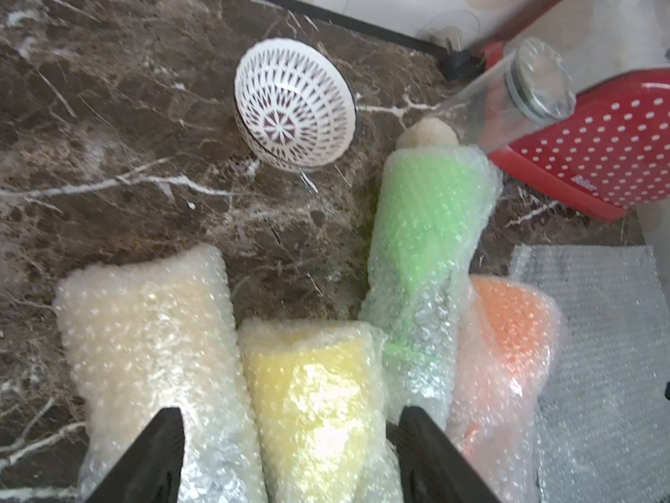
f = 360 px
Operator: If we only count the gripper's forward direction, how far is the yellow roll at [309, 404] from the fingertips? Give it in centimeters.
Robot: 8 cm
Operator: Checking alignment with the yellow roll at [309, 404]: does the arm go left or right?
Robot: right
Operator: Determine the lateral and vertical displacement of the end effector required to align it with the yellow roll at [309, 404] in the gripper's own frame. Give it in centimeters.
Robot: right 1 cm and down 10 cm
